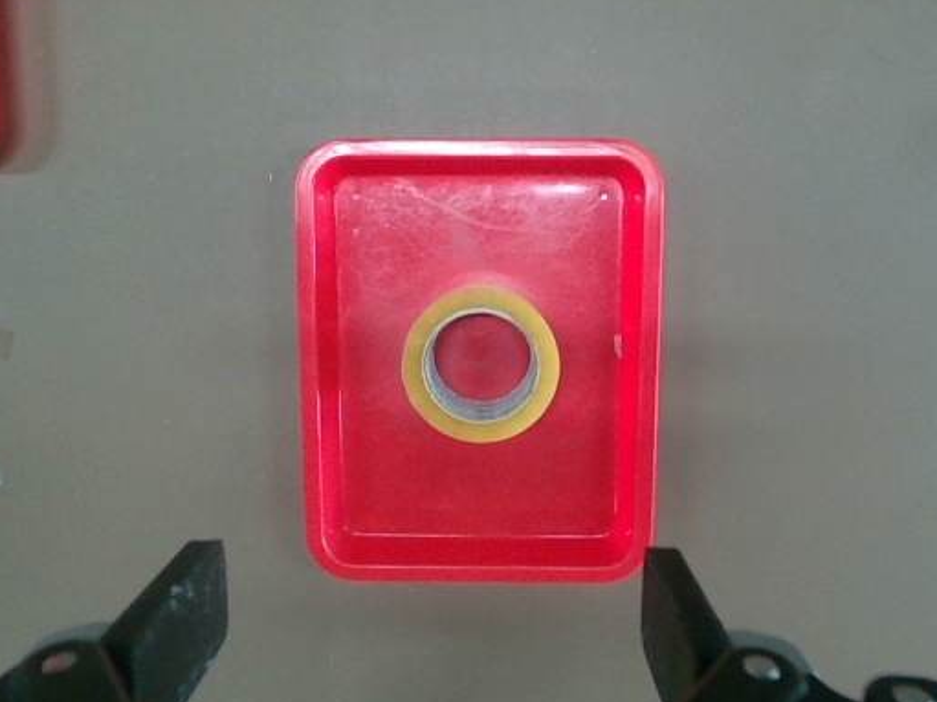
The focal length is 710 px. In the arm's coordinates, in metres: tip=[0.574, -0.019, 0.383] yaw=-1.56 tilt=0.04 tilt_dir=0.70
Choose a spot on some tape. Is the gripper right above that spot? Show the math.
Tape: pixel (483, 361)
Going straight down, the gripper lands at: (480, 338)
Error right in the picture ≈ 0.003 m
Error up in the picture ≈ -0.019 m
Picture right, in the arm's axes = (cos(yaw), sin(yaw)) = (cos(-1.56), sin(-1.56)) = (0.011, -1.000)
Picture up, in the arm's axes = (-sin(yaw), cos(yaw)) = (1.000, 0.011)
Move = error right · picture right + error up · picture up = 0.003 · (0.011, -1.000) + (-0.019) · (1.000, 0.011) = (-0.019, -0.003) m
Goal = tip + move = (0.574, -0.019) + (-0.019, -0.003) = (0.555, -0.022) m
Length of the move = √((-0.019)² + (-0.003)²) = 0.019 m
Lined up (within 0.02 m)? 0.019 < 0.02, so yes
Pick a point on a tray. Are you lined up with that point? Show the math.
Tray: pixel (319, 378)
Going straight down, the gripper lands at: (480, 338)
Error right in the picture ≈ -0.118 m
Error up in the picture ≈ -0.026 m
Picture right, in the arm's axes = (cos(yaw), sin(yaw)) = (cos(-1.56), sin(-1.56)) = (0.011, -1.000)
Picture up, in the arm's axes = (-sin(yaw), cos(yaw)) = (1.000, 0.011)
Move = error right · picture right + error up · picture up = -0.118 · (0.011, -1.000) + (-0.026) · (1.000, 0.011) = (-0.027, 0.118) m
Goal = tip + move = (0.574, -0.019) + (-0.027, 0.118) = (0.547, 0.099) m
Length of the move = √((-0.027)² + 0.118²) = 0.121 m
Lined up (within 0.02 m)? 0.121 ≥ 0.02, so no
